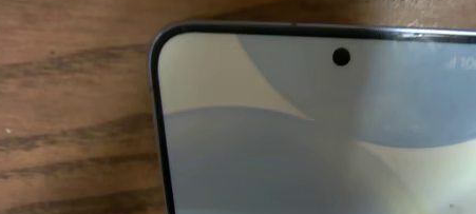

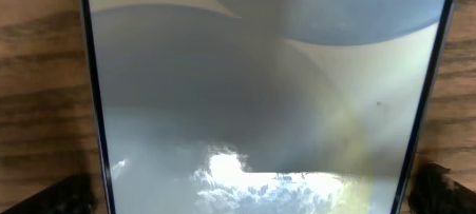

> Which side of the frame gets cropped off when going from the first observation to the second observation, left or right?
Left
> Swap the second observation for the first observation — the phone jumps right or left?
Right
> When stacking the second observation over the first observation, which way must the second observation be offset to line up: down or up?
Down
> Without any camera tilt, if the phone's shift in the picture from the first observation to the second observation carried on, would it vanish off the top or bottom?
Top
